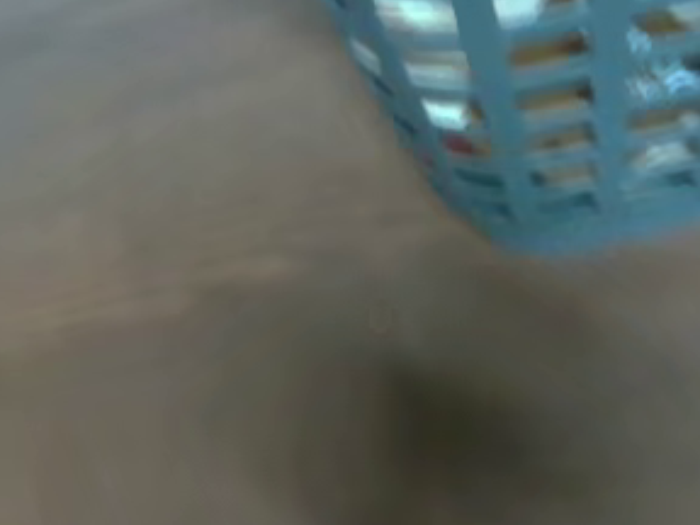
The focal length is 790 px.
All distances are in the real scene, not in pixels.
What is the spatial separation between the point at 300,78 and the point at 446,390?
20.9 cm

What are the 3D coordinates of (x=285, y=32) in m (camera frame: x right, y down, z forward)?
(-0.039, -0.140, 0.475)

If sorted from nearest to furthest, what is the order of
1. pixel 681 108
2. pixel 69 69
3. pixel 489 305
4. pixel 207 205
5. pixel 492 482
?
1. pixel 681 108
2. pixel 492 482
3. pixel 489 305
4. pixel 207 205
5. pixel 69 69

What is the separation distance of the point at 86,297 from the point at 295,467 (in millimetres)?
155

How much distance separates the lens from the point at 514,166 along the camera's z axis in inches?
10.78

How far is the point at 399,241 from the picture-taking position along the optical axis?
37.6 centimetres

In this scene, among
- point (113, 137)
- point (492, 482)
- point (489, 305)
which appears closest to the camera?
point (492, 482)

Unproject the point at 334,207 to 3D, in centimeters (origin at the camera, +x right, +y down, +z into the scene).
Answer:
(-0.8, -2.8, 39.7)

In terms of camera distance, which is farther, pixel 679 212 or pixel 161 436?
pixel 161 436

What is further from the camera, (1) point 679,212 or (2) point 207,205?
(2) point 207,205

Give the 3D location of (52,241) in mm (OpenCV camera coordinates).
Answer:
(-167, -12, 440)

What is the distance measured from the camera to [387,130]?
41.3 centimetres

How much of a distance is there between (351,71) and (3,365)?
0.797 ft

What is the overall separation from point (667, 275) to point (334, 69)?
0.217 m

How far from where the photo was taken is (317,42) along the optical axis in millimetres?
462

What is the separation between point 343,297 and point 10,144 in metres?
0.261

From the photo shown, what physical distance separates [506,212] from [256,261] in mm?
137

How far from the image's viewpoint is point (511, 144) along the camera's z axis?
0.854 ft

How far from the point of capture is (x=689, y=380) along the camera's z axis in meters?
0.307

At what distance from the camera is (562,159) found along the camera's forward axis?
0.269 meters

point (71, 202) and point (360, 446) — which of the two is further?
point (71, 202)

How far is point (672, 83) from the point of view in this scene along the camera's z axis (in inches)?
9.38

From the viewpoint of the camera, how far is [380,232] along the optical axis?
1.252ft
